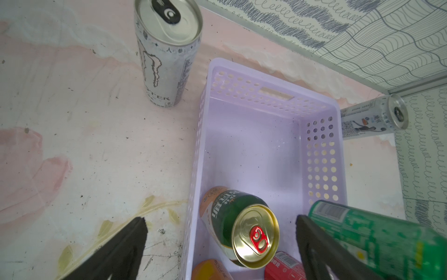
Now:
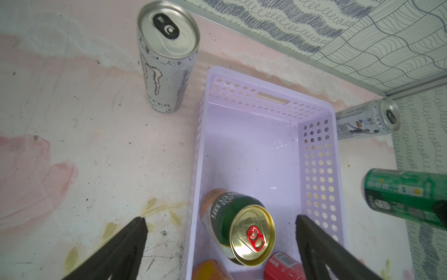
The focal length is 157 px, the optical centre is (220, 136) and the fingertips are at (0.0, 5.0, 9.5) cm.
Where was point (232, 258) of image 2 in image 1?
[234, 260]
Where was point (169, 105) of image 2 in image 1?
[168, 98]
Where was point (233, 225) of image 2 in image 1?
[235, 225]
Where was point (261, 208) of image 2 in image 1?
[264, 207]
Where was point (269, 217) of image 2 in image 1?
[273, 217]
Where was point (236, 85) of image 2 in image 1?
[239, 79]
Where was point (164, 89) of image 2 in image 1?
[163, 81]
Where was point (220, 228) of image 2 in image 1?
[222, 228]
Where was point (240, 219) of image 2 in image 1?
[243, 218]
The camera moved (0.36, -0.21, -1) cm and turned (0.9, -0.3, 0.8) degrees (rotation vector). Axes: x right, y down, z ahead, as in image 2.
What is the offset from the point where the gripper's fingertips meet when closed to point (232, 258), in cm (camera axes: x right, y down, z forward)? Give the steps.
In image 1: (234, 260)
Lens distortion: small
With the camera's turn undone = (234, 260) rotated by (-0.9, 0.3, -0.8) degrees = (237, 264)
Parallax in y = 264 − 258 = 6 px, too small to triangulate
Depth by eye ≈ 15.9 cm
Right of the camera ≈ 1.2 cm
Down from the camera ≈ 11.6 cm
Offset = (right, down, depth) − fingertips = (1.2, 11.6, 15.9) − (0.0, 5.0, 9.5) = (1.2, 6.6, 6.4) cm
Between the fingers? no
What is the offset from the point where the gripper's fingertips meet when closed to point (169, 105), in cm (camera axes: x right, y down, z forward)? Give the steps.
In image 1: (168, 98)
Lens distortion: small
With the camera's turn undone = (168, 98) rotated by (-0.9, 0.3, -0.8) degrees = (169, 101)
Parallax in y = 101 − 105 = -4 px, too small to triangulate
Depth by eye ≈ 22.7 cm
Right of the camera ≈ -7.4 cm
Down from the camera ≈ -4.2 cm
Offset = (right, down, depth) − fingertips = (-7.4, -4.2, 22.7) − (0.0, 5.0, 9.5) = (-7.4, -9.2, 13.2) cm
Between the fingers? no
